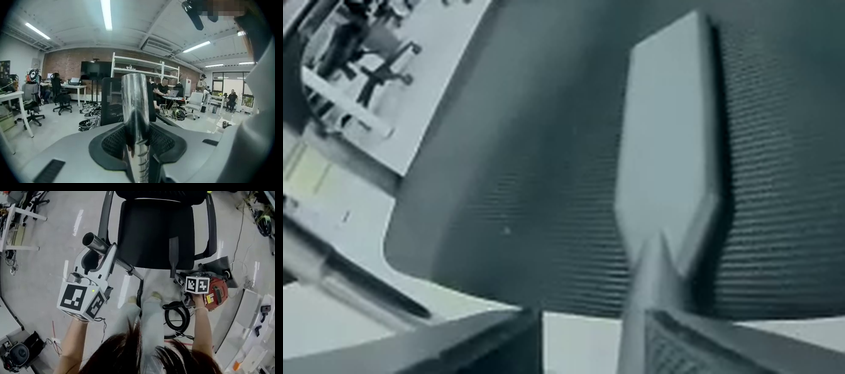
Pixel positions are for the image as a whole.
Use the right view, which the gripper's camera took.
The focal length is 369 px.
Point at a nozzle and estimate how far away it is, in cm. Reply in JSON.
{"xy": [668, 142], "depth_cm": 21.2}
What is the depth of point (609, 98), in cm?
29.5
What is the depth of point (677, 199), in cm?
18.9
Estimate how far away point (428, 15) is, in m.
2.969
